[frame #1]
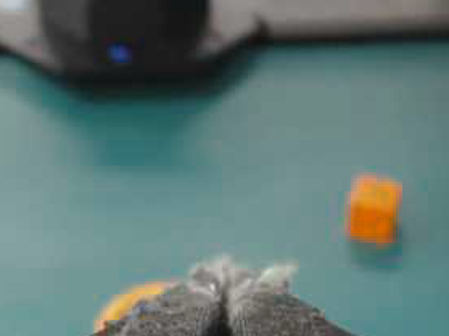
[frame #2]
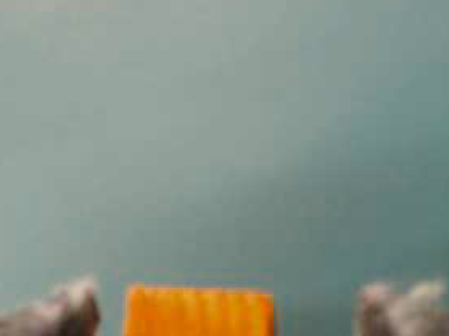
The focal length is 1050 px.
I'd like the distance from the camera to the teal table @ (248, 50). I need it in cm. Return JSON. {"answer_cm": 19.4}
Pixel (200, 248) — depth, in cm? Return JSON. {"answer_cm": 17.8}
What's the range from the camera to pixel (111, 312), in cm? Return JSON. {"answer_cm": 17.4}
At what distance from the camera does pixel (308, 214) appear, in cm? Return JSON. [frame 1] {"answer_cm": 54.4}
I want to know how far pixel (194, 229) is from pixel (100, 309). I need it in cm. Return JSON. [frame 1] {"answer_cm": 7.1}
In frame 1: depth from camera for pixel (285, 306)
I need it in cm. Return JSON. {"answer_cm": 13.8}
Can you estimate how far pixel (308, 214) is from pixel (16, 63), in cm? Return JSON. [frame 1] {"answer_cm": 21.9}
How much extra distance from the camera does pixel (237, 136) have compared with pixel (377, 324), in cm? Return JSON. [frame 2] {"answer_cm": 4.8}
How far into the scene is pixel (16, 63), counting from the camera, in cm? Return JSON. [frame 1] {"answer_cm": 65.0}
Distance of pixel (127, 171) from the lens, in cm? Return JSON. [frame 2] {"answer_cm": 18.4}
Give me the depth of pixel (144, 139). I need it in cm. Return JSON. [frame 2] {"answer_cm": 18.7}
